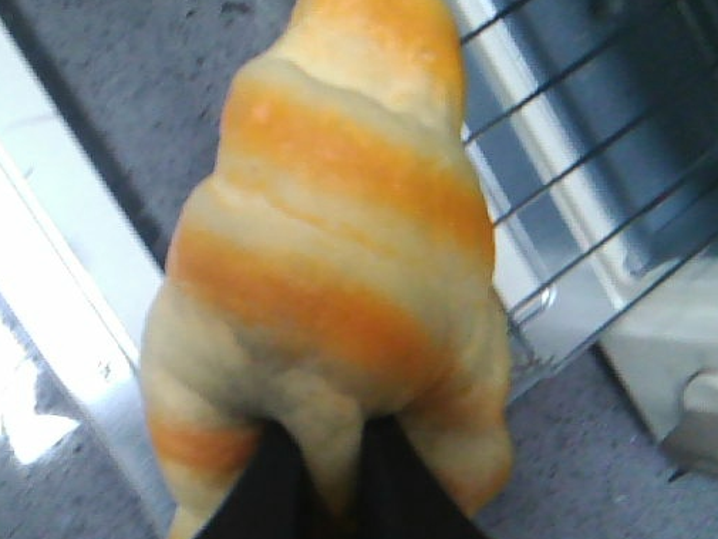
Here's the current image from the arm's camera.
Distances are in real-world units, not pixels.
Pixel <168, 78> lies at a distance from pixel <403, 522> of about 20.4 centimeters.
Pixel <59, 403> has a depth from the camera of 23.3 centimeters.
The distance between the lens and pixel <411, 50> is 12.6 centimeters.
The distance from the camera to pixel <403, 522> is 7.9 centimeters.
The vector from pixel <403, 231> to pixel <411, 50> has a length of 3.5 centimeters.
The z-distance from the camera to pixel <563, 145> is 25.5 centimeters.
The distance from the camera to pixel <670, 377> is 23.4 centimeters.
The depth of pixel <168, 78> is 24.4 centimeters.
